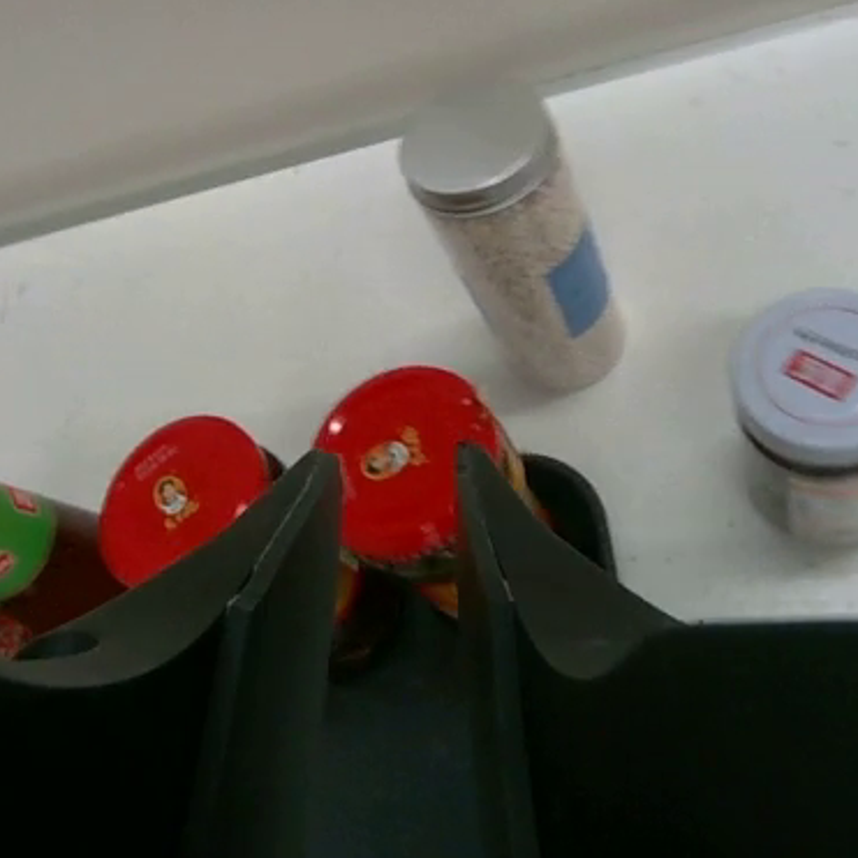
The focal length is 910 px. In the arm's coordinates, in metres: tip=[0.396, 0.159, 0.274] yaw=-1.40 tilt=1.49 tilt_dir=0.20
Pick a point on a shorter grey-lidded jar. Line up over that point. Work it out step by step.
Shorter grey-lidded jar: pixel (831, 412)
Where the gripper would land: (658, 759)
Error right in the picture: about 0.084 m
Error up in the picture: about 0.080 m
Picture right, in the arm's axes = (cos(yaw), sin(yaw)) = (cos(-1.40), sin(-1.40)) = (0.170, -0.985)
Picture up, in the arm's axes = (-sin(yaw), cos(yaw)) = (0.985, 0.170)
Move = error right * picture right + error up * picture up = 0.084 * (0.170, -0.985) + 0.080 * (0.985, 0.170) = (0.093, -0.069) m
Target = tip + move = (0.396, 0.159) + (0.093, -0.069) = (0.489, 0.090) m
Distance to move = sqrt(0.093^2 + (-0.069)^2) = 0.116 m
Lined up before the move (within 0.02 m)? 0.116 >= 0.02, so no
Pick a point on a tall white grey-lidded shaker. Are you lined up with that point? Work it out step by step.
Tall white grey-lidded shaker: pixel (514, 239)
Where the gripper would land: (658, 759)
Error right in the picture: about -0.009 m
Error up in the picture: about 0.162 m
Picture right, in the arm's axes = (cos(yaw), sin(yaw)) = (cos(-1.40), sin(-1.40)) = (0.170, -0.985)
Picture up, in the arm's axes = (-sin(yaw), cos(yaw)) = (0.985, 0.170)
Move = error right * picture right + error up * picture up = -0.009 * (0.170, -0.985) + 0.162 * (0.985, 0.170) = (0.158, 0.036) m
Target = tip + move = (0.396, 0.159) + (0.158, 0.036) = (0.554, 0.195) m
Distance to move = sqrt(0.158^2 + 0.036^2) = 0.162 m
Lined up (within 0.02 m)? 0.162 >= 0.02, so no
